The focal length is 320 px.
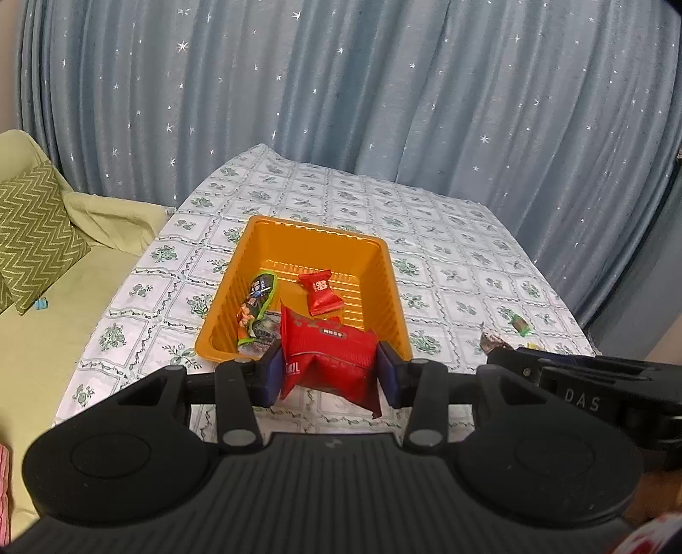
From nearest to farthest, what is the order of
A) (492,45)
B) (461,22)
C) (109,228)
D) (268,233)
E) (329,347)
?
(329,347), (268,233), (461,22), (492,45), (109,228)

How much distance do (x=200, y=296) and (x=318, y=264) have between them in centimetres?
19.3

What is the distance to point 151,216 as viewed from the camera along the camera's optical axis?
0.903 m

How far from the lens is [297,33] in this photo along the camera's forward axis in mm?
713

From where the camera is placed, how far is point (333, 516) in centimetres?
4.0

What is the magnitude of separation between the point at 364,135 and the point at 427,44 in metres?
0.344

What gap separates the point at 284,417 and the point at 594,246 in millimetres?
1526

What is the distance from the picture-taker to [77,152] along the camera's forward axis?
2.831 feet

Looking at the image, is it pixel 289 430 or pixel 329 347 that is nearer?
pixel 329 347

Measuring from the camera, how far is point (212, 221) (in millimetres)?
554

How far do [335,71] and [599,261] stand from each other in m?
1.404

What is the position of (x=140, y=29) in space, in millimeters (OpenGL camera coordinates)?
(-627, 785, -665)

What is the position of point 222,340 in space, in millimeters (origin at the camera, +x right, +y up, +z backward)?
(-116, -74, -314)

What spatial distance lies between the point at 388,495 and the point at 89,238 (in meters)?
1.241

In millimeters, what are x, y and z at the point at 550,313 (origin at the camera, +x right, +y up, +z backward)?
(462, -92, -554)

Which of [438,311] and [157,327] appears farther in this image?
[438,311]

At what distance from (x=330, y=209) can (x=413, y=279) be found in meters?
0.254

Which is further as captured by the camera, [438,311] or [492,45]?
[492,45]

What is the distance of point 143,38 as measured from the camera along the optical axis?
0.688m

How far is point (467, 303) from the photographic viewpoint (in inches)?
20.75

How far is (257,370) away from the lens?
0.107m

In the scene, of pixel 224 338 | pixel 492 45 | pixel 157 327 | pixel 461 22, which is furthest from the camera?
pixel 492 45

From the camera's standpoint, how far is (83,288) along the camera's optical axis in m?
0.750
